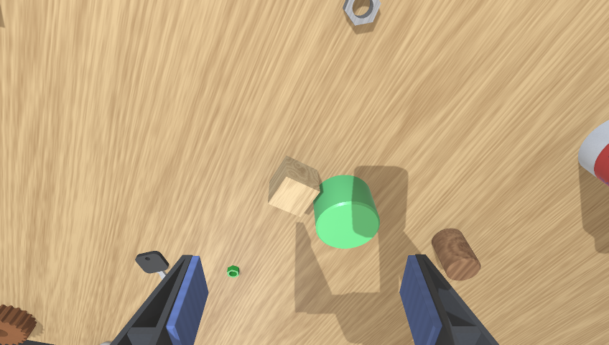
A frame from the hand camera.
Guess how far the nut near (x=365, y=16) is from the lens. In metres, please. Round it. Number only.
0.17
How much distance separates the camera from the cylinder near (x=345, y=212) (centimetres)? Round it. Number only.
21
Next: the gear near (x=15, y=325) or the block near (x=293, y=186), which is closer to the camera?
block
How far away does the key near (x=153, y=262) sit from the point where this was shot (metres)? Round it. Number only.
0.27
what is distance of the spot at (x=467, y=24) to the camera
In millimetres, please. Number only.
179
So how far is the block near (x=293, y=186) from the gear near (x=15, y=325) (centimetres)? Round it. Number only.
30
